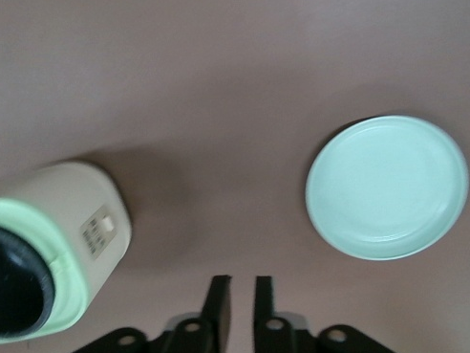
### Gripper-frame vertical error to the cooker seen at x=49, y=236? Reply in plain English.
You'd move 4.8 centimeters down.

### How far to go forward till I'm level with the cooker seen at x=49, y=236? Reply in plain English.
That'd be 20.0 centimeters.

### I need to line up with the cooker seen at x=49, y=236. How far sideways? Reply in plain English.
That's 20.8 centimeters to the left.

